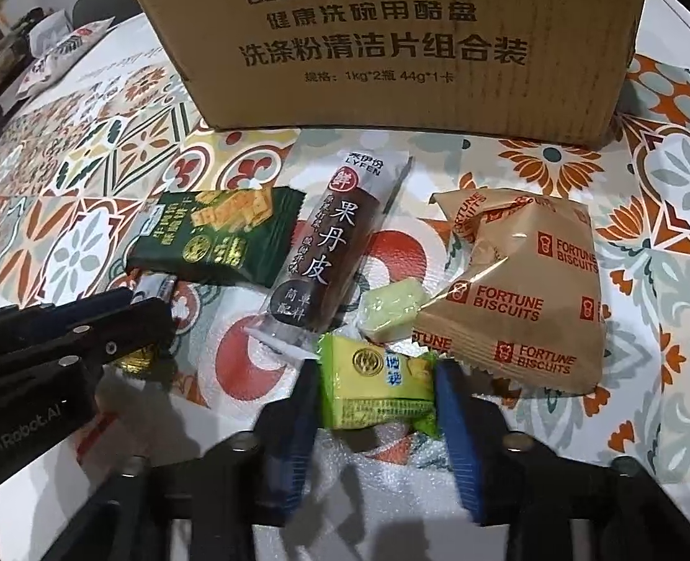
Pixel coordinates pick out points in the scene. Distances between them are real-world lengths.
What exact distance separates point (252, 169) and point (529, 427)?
0.18 meters

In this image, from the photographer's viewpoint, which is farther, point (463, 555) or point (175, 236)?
point (175, 236)

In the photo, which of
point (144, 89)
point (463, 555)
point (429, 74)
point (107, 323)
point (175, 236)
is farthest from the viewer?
point (144, 89)

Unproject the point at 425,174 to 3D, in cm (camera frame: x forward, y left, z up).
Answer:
(17.1, -3.7, 5.0)

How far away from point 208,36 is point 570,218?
182 millimetres

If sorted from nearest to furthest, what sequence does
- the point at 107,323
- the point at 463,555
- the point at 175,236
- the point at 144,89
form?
the point at 463,555
the point at 107,323
the point at 175,236
the point at 144,89

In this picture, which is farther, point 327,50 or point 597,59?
point 327,50

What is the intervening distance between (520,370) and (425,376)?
3.1cm

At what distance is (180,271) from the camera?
17.0 centimetres

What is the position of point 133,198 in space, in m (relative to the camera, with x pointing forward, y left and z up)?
(0.220, 0.140, 0.052)

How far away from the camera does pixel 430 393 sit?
116 mm

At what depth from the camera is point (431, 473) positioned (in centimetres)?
11.2

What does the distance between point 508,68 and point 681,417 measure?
0.16 m

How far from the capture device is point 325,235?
5.76 inches

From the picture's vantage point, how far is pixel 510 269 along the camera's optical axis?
0.317 feet

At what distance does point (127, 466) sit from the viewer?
67 mm

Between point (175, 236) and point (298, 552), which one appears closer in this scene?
point (298, 552)

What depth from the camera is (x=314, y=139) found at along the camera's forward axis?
200mm

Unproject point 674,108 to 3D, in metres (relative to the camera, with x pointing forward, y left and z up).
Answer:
(0.158, -0.210, 0.110)

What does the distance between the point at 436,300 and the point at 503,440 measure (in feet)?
0.14

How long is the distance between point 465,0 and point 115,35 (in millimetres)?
746

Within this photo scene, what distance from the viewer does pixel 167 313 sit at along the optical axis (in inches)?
6.08

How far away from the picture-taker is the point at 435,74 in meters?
0.15
